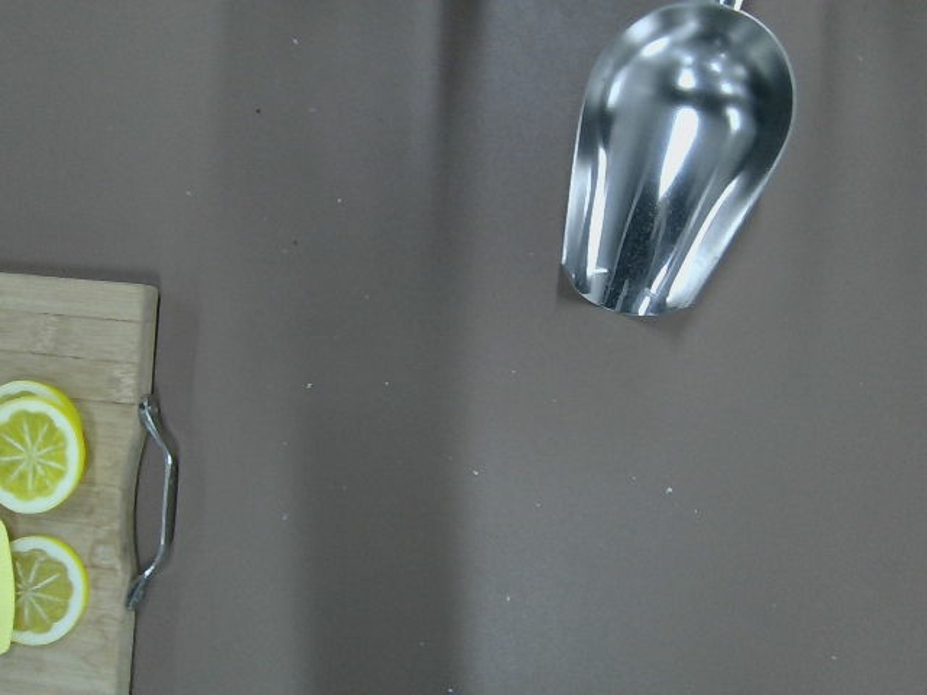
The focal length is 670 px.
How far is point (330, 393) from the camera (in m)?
0.368
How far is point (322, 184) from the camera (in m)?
0.369
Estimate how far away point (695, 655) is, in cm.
35.3
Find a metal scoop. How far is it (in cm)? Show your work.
Pixel: (687, 107)
Opposite edges: (576, 134), (767, 176)
Size in the image = √((767 − 576)² + (176 − 134)²) = 196 px
Actual size ≈ 9.3 cm
Depth = focal length × actual size ÷ size in the image = 670 × 9.3 ÷ 196 = 31.8 cm
